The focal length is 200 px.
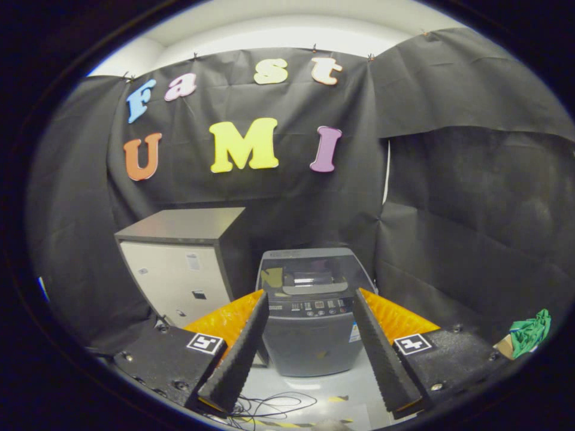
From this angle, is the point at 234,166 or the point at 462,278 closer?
the point at 462,278

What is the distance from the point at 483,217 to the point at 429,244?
0.320 metres

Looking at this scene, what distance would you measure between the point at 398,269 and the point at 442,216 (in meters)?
0.431

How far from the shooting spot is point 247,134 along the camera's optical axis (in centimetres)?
90.5

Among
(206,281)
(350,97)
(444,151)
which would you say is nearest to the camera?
(206,281)

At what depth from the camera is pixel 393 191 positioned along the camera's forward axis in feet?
3.185

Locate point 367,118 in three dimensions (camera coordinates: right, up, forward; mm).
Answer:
(425, 640, 913)

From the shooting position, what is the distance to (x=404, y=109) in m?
0.699

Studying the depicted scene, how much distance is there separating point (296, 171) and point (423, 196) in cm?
65.6

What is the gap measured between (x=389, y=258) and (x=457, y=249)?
1.423ft

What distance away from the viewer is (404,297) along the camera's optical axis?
84.3 cm

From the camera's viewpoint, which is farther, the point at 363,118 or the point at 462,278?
the point at 363,118

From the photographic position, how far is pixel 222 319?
99mm

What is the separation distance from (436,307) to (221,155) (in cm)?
138.1

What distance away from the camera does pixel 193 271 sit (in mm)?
418

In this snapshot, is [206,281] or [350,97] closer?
[206,281]

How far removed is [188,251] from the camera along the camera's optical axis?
0.403 meters

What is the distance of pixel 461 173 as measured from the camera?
54.3 cm

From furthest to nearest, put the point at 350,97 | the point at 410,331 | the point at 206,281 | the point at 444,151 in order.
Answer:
1. the point at 350,97
2. the point at 444,151
3. the point at 206,281
4. the point at 410,331

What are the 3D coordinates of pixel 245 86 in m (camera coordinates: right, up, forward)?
(-0.264, 0.809, 0.836)

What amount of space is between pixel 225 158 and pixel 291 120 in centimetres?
40.2

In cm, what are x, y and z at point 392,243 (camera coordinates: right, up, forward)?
(57.8, -17.6, 96.7)

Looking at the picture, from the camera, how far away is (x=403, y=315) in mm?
90
